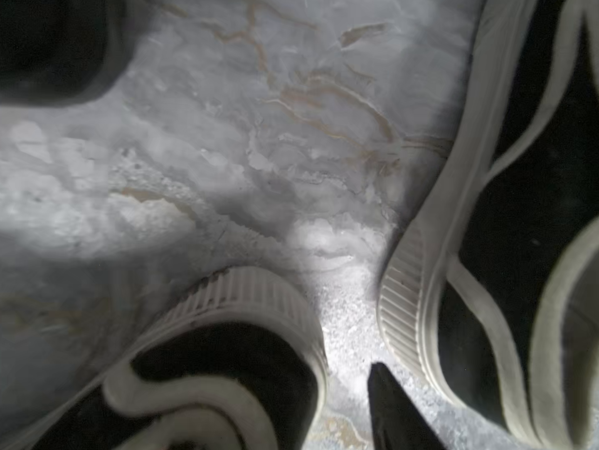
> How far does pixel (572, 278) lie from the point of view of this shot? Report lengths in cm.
Around 8.1 centimetres.
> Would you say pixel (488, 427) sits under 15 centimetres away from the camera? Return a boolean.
False
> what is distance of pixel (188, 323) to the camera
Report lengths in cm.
Around 10.4 centimetres.
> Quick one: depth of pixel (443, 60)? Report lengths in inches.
Around 5.7 inches.
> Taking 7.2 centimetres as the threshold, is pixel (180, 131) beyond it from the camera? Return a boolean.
True
